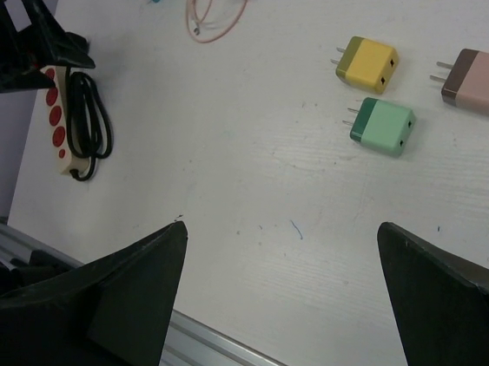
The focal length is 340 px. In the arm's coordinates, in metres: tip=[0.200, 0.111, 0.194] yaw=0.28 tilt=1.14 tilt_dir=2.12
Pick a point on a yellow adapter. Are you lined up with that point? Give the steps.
Yellow adapter: at (369, 63)
Spot straight below the gripper: (390, 240)
Offset right in the image: about -0.001 m
Offset up in the image: about 0.157 m
Image right, in the arm's axes = (cos(yaw), sin(yaw)) = (cos(0.28), sin(0.28)) = (0.961, 0.276)
Image up, in the arm's axes = (-sin(yaw), cos(yaw)) = (-0.276, 0.961)
Move = offset right * image right + offset up * image up = -0.001 * (0.961, 0.276) + 0.157 * (-0.276, 0.961) = (-0.044, 0.151) m
Target = tip + move = (0.200, 0.111) + (-0.044, 0.151) = (0.156, 0.262) m
Distance to move = sqrt((-0.044)^2 + 0.151^2) = 0.157 m
Lined up (within 0.02 m)? 0.157 >= 0.02, so no
